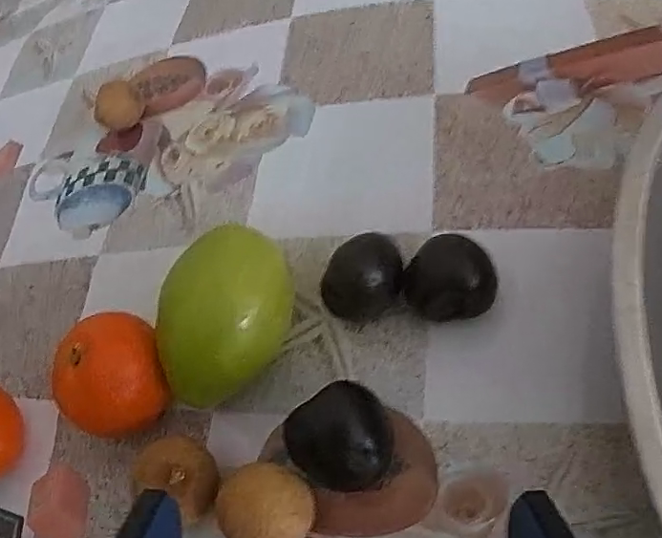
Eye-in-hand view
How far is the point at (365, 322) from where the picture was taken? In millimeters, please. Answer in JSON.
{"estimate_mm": 177}

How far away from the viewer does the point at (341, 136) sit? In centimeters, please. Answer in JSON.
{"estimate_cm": 21.6}

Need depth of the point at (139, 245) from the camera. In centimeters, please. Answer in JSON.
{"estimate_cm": 22.1}

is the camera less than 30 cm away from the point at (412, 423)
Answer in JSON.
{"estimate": true}

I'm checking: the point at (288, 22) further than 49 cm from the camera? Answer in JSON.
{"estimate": false}

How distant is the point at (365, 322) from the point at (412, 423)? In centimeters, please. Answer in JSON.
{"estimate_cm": 3.5}

